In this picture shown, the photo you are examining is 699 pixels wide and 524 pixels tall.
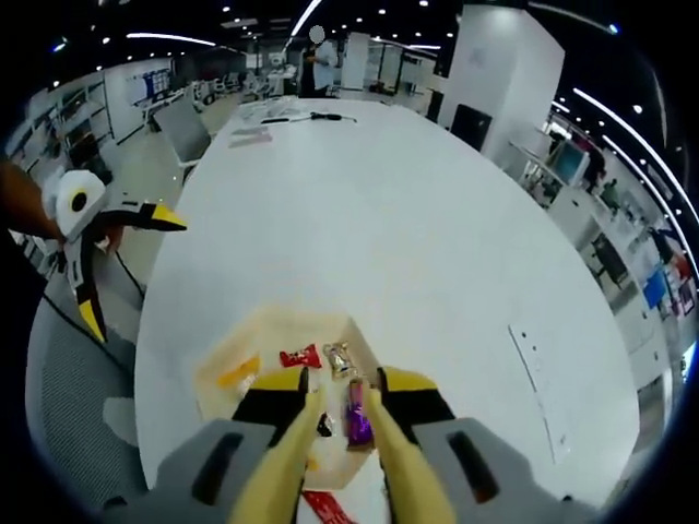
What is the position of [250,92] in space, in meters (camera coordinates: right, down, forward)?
(-2.210, -4.093, 3.851)

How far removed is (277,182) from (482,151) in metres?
2.602

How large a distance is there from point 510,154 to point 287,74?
14.296ft

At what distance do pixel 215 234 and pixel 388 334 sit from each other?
1.077ft

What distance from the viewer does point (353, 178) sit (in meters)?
0.516

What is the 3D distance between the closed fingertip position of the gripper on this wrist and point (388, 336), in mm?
161

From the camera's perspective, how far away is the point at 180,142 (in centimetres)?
88.5

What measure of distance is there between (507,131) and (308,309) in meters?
2.896

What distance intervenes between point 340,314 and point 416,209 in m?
0.319

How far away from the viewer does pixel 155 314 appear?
247 millimetres

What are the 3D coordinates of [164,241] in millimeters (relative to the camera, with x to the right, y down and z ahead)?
(-343, -49, 333)

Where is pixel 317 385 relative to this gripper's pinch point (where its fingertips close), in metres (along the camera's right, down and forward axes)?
(-0.042, 0.073, 0.097)

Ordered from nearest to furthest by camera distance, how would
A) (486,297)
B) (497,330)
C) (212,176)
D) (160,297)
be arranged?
1. (160,297)
2. (497,330)
3. (486,297)
4. (212,176)

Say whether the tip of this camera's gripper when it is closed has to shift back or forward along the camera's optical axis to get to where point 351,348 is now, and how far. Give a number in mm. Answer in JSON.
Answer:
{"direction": "forward", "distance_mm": 121}

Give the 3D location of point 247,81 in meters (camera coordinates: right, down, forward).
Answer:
(-2.343, -4.456, 3.749)

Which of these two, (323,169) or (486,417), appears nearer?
(486,417)

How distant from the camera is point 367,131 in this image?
30.77 inches

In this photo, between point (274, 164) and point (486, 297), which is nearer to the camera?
point (486, 297)

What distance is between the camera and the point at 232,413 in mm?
191

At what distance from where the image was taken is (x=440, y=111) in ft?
8.006

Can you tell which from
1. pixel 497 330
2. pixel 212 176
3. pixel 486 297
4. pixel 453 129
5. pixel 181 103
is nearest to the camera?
pixel 497 330

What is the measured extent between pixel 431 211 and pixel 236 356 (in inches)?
17.94

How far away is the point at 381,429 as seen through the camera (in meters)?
0.068

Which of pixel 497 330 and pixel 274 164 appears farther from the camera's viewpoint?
pixel 274 164

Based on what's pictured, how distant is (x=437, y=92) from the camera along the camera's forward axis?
241.4 centimetres

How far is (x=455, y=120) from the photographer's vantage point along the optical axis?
1.986m

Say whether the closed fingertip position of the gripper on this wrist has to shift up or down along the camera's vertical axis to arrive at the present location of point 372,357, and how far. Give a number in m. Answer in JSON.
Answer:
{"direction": "down", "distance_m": 0.040}
